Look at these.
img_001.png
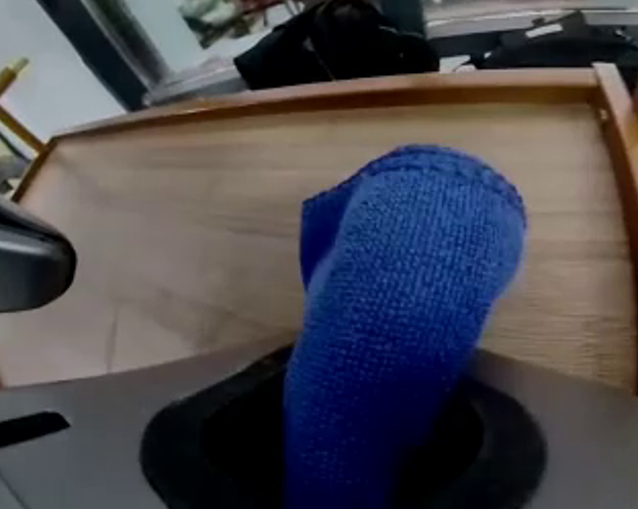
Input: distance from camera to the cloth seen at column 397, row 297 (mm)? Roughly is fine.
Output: 57
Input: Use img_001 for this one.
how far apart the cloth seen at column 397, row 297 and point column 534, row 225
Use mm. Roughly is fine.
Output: 83
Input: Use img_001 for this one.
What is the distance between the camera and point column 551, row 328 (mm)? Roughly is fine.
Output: 89
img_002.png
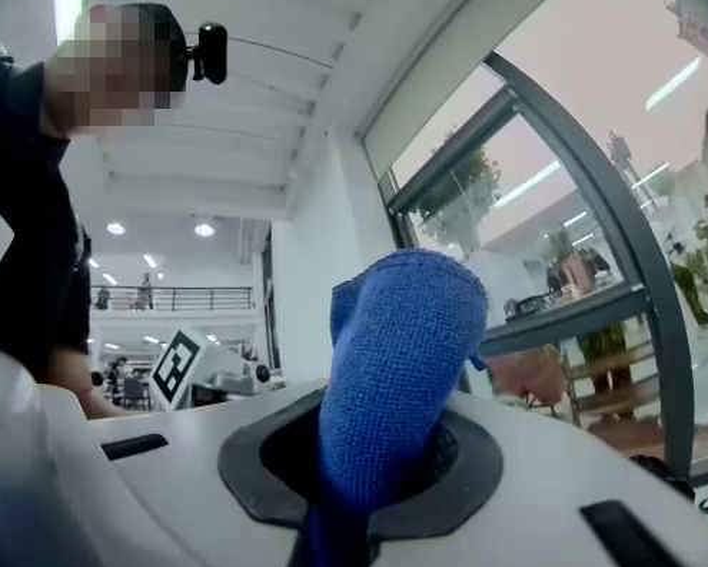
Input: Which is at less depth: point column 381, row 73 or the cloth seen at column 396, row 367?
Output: cloth seen at column 396, row 367
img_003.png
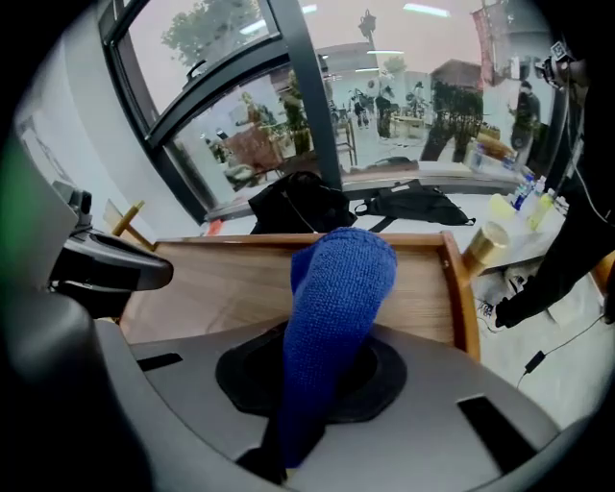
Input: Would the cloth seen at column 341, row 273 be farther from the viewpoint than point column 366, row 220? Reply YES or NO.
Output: NO
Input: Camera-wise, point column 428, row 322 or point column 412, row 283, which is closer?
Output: point column 428, row 322
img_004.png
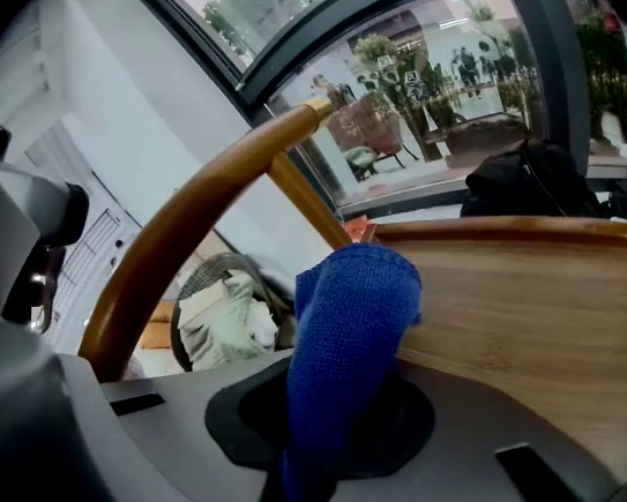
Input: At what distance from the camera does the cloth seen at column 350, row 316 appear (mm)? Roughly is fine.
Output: 56
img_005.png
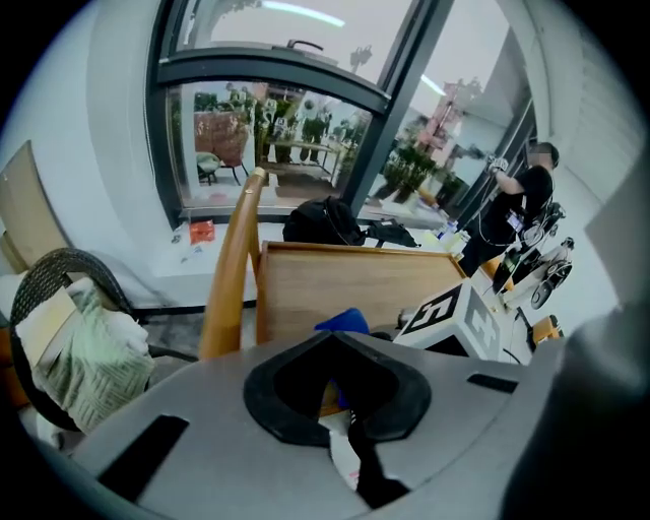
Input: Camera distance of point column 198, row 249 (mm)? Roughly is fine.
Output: 516
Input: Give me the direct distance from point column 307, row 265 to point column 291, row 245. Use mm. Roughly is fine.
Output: 51
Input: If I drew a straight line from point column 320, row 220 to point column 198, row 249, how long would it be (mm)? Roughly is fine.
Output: 530
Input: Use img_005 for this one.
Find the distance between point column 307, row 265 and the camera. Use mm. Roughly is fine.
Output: 297
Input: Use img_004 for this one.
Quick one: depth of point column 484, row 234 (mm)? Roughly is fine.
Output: 90
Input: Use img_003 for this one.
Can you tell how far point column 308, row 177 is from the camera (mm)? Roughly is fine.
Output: 527
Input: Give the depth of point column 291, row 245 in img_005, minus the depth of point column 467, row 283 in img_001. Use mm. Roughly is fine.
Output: 245
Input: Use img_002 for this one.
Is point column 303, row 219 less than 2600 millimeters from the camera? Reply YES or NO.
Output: YES
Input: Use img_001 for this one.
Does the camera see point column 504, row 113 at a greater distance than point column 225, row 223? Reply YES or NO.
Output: NO
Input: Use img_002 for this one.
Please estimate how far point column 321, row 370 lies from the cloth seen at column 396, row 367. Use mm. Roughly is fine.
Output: 1554
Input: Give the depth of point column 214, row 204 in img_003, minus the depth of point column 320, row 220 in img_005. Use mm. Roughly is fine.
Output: 291
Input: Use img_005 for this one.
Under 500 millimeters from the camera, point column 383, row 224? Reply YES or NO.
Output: NO
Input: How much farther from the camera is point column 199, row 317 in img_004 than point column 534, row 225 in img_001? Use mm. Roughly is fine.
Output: 443
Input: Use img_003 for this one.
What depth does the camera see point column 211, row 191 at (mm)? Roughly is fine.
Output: 912
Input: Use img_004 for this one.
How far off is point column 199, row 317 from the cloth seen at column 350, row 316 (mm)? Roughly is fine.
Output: 685
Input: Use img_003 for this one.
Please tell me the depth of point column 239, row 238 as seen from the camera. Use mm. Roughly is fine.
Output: 179
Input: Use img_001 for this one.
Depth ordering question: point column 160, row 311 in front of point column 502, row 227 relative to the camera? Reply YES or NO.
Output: NO
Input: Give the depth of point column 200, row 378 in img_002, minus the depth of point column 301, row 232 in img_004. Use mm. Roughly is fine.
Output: -522
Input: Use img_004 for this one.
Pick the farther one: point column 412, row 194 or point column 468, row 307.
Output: point column 412, row 194
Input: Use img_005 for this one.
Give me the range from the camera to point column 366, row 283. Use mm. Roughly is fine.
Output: 313
